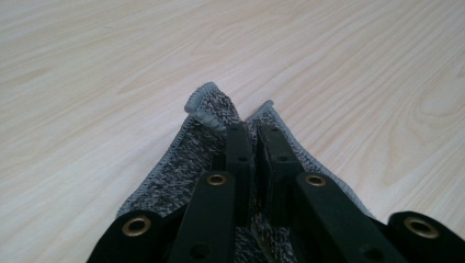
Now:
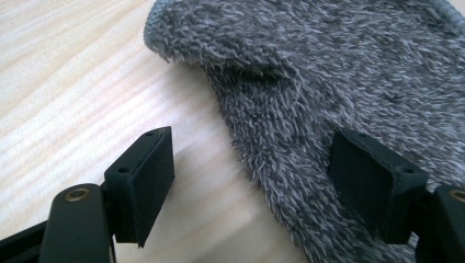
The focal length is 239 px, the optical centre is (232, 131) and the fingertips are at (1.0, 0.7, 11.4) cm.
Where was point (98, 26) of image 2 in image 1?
[99, 185]
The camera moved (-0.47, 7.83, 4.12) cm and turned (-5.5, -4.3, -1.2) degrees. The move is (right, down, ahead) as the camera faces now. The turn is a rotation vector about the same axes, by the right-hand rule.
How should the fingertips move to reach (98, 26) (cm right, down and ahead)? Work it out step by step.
Match in image 1: (99, 185)
Lens distortion: small
Corrected for the turn = (99, 185) rotated by (5.5, 4.3, 1.2) degrees = (123, 157)
Disparity in y = 157 - 26 = 131 px
Pixels from centre = 157 - 131 = 26 px
Depth = (focal length * move down - pixels from centre * move ahead) / disparity = (239 * 7.83 - 26 * 4.12) / 131 = (1871.37 - 107.12) / 131 = 1764.25 / 131 = 13.5 cm
Right of the camera = (x - centre x) * depth / focal length = (98 - 232) * 13.5 / 239 = -7.6 cm
Down from the camera = (y - centre y) * depth / focal length = (26 - 131) * 13.5 / 239 = -5.9 cm
From the fingertips = (right, down, depth) - fingertips = (-7.6, -5.9, 13.5) - (1.0, 0.7, 11.4) = (-8.6, -6.6, 2.1) cm
Between the fingers? no
